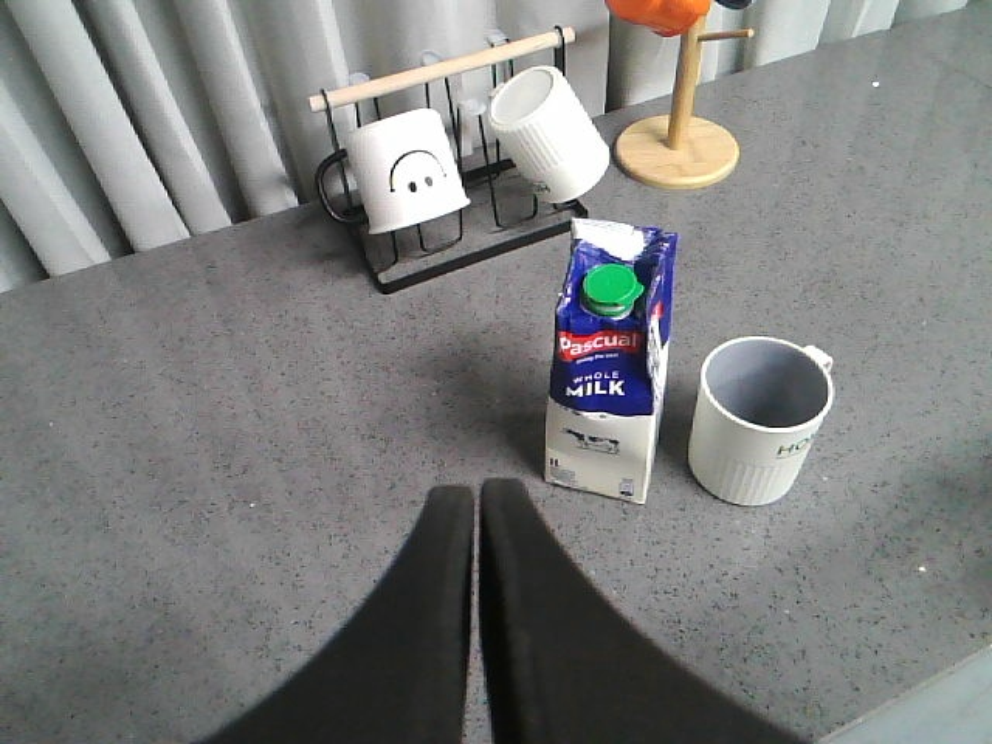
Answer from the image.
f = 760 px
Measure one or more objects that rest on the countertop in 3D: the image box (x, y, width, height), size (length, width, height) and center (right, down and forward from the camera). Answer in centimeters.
1. milk carton: [546, 219, 131, 285], [7.4, 7.2, 19.5], [7.6, 0.3, 50.9] cm

